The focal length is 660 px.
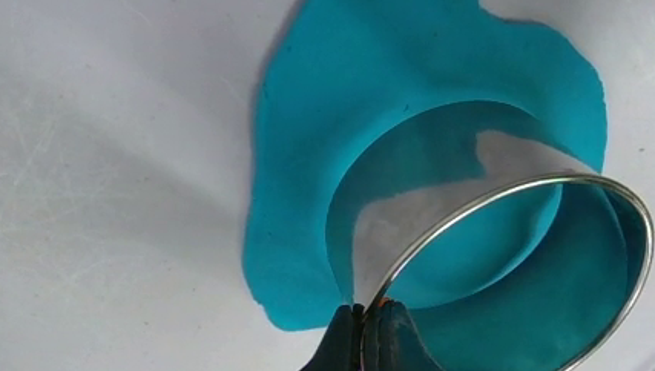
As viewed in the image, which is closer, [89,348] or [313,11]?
[313,11]

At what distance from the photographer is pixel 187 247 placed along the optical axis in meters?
0.17

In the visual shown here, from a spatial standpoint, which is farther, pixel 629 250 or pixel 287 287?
pixel 287 287

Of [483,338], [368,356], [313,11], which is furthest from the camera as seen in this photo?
[483,338]

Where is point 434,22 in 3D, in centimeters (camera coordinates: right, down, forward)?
(2.4, -3.6, 15.0)

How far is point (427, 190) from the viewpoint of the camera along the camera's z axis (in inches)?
5.32

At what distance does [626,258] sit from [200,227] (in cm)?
10.2

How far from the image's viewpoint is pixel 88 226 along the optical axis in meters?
0.16

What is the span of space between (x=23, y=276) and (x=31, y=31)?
6.0 cm

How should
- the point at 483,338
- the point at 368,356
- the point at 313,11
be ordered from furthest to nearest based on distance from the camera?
the point at 483,338, the point at 313,11, the point at 368,356

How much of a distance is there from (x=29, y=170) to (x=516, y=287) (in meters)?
0.12

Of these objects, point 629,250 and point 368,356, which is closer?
point 368,356

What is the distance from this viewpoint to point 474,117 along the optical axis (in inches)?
6.04

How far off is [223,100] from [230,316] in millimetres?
62

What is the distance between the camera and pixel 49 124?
5.70 inches

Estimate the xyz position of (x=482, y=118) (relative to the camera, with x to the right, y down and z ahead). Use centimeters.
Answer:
(3.6, -1.5, 15.2)

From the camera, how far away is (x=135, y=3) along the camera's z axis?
5.37 inches

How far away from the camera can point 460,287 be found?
17.9 centimetres

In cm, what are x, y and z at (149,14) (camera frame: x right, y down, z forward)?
(-3.5, -3.4, 13.8)

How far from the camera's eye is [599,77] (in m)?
0.17

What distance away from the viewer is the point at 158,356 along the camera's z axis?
18.2 centimetres

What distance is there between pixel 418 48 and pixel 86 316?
0.347 ft

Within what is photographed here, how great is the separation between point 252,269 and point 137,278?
29 millimetres
